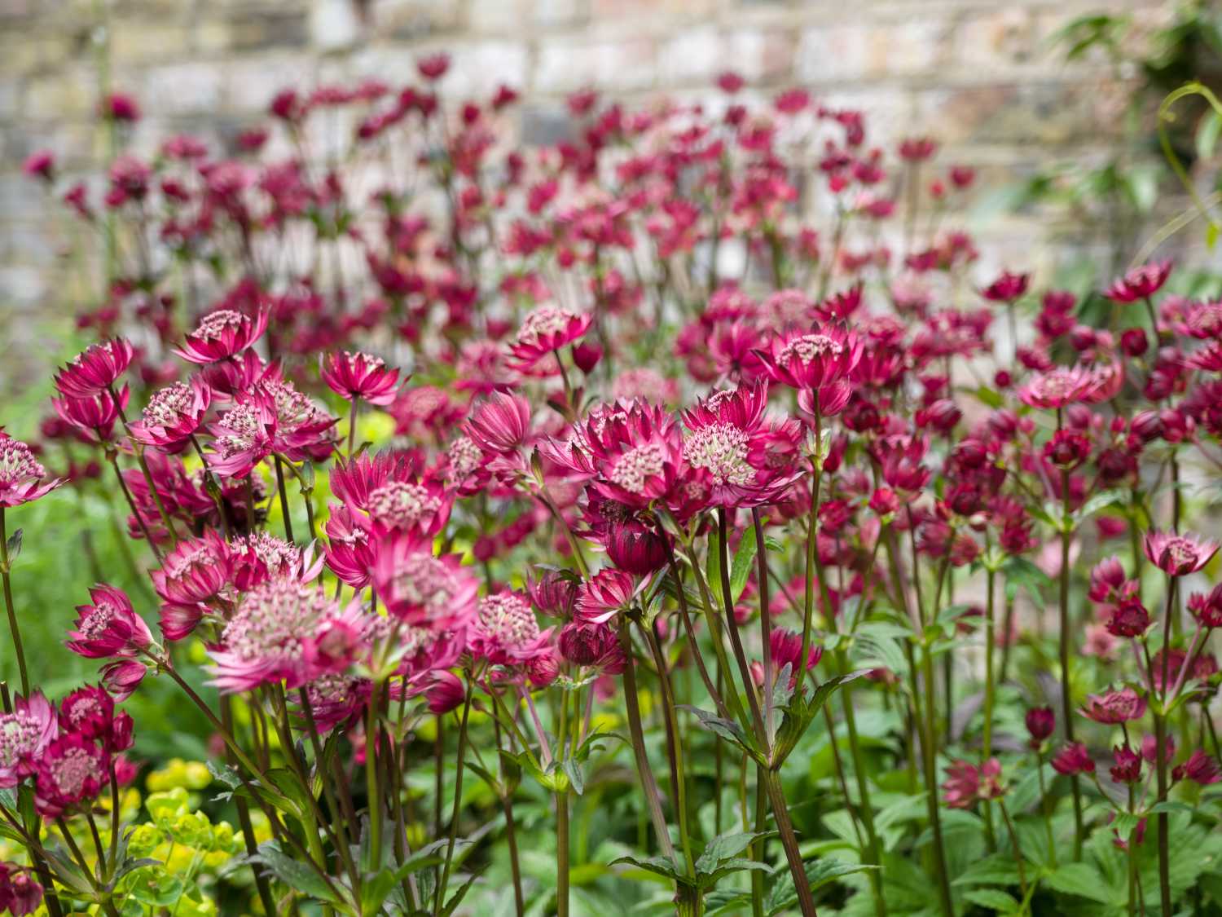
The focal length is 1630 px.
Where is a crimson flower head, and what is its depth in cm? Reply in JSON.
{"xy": [279, 635], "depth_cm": 37.4}
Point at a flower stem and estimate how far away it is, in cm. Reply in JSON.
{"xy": [1065, 650], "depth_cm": 55.9}
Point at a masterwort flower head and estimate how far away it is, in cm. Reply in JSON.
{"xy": [222, 335], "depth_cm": 45.3}
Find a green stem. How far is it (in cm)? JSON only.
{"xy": [639, 743], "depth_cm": 44.1}
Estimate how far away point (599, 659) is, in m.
0.438
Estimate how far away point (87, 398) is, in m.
0.467
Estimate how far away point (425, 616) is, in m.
0.367
